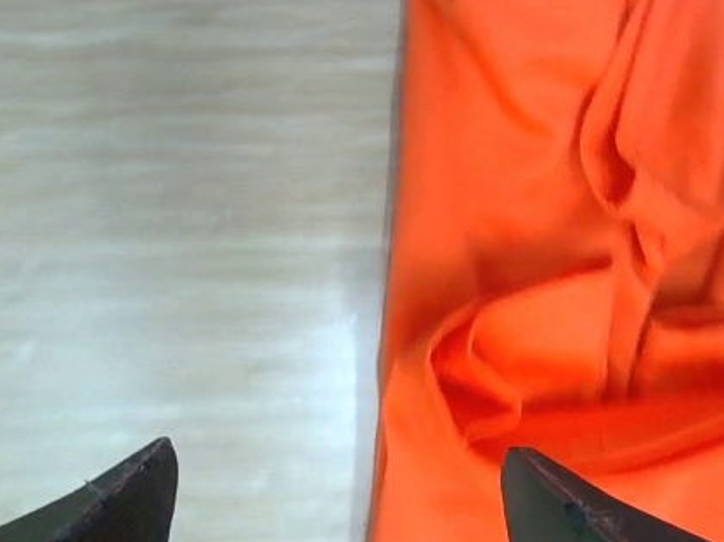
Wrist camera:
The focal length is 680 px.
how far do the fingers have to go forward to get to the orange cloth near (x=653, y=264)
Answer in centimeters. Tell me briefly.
The gripper's remaining advance to be level with the orange cloth near (x=653, y=264) is 10.8 cm.
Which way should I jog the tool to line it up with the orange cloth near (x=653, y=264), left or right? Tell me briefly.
To center on the orange cloth near (x=653, y=264), the arm must translate right.
